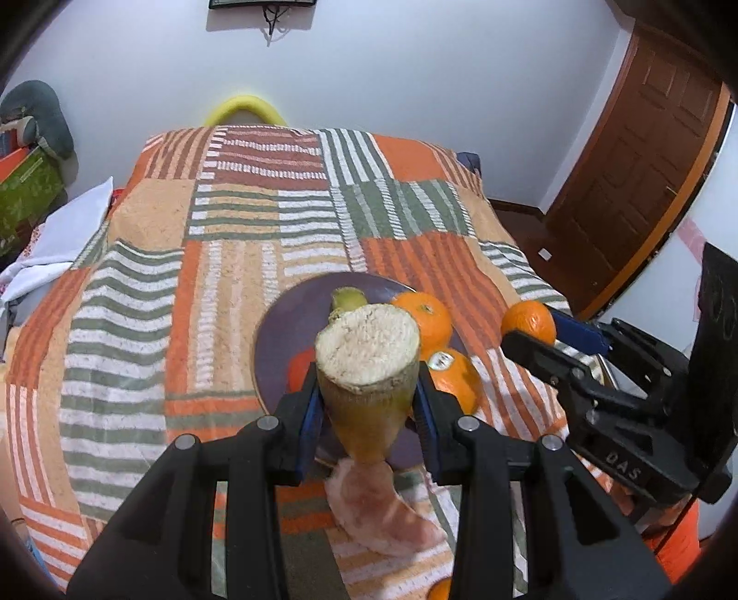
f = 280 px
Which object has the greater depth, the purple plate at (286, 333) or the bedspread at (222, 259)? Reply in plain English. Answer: Between the purple plate at (286, 333) and the bedspread at (222, 259), the more distant from the lens is the bedspread.
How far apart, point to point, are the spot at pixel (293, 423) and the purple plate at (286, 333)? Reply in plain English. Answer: The Euclidean distance from the spot at pixel (293, 423) to the purple plate at (286, 333) measures 15.8 centimetres.
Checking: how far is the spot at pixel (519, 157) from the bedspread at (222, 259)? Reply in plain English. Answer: From the spot at pixel (519, 157) to the bedspread at (222, 259) it is 186.1 centimetres.
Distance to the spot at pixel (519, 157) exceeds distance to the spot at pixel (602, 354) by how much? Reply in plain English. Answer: The range offset of the spot at pixel (519, 157) beyond the spot at pixel (602, 354) is 135.7 centimetres.
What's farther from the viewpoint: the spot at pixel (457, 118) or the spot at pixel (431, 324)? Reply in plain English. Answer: From the camera's viewpoint, the farther of the spot at pixel (457, 118) and the spot at pixel (431, 324) is the spot at pixel (457, 118).
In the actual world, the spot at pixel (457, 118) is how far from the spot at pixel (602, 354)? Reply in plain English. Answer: In the real scene, the spot at pixel (457, 118) and the spot at pixel (602, 354) are separated by 146.8 centimetres, point to point.
